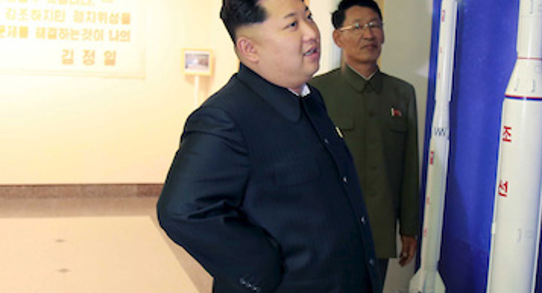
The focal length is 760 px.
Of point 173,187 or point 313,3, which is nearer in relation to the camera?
point 173,187

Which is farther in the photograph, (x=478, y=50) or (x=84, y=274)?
(x=84, y=274)

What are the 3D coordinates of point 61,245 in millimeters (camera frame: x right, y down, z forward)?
(-1558, 734, 5696)

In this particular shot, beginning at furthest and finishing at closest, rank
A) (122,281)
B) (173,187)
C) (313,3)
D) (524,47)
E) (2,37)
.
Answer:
(2,37)
(122,281)
(313,3)
(524,47)
(173,187)

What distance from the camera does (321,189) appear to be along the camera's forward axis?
5.40 feet

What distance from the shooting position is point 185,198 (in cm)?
155

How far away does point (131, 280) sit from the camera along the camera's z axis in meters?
4.98

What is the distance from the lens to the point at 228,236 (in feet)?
5.06

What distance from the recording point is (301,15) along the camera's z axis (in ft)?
5.48

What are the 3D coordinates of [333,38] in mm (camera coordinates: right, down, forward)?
(265, -459, 3235)

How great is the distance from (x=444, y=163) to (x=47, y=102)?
4.99 m

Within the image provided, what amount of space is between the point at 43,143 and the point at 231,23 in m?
5.93

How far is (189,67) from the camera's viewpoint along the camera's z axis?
7477 mm

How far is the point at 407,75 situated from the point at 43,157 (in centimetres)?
467

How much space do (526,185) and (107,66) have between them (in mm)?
5552

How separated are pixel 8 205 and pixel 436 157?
16.0 ft

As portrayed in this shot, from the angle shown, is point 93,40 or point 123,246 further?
point 93,40

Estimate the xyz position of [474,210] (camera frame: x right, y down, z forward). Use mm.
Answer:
(861, 270, 3214)

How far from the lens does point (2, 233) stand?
5.92 m

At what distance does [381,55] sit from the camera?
3500 millimetres

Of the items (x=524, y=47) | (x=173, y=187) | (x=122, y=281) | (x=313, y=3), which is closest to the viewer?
(x=173, y=187)

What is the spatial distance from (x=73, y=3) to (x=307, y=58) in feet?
19.8

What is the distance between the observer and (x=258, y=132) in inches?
63.5
